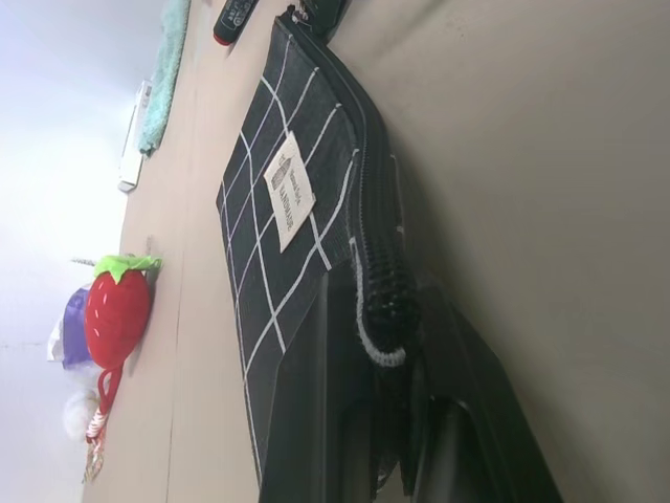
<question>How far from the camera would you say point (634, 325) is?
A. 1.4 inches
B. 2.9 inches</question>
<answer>B.</answer>
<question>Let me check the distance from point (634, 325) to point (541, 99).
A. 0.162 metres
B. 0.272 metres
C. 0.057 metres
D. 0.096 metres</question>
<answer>C.</answer>
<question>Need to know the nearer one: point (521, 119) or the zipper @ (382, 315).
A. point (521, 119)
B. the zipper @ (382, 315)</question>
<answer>B.</answer>
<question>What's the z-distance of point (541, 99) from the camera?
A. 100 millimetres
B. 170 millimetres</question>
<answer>A.</answer>
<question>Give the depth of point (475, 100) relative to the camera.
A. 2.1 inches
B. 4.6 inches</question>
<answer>B.</answer>
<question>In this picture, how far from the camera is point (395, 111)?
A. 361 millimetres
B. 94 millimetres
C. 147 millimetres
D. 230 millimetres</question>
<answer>C.</answer>
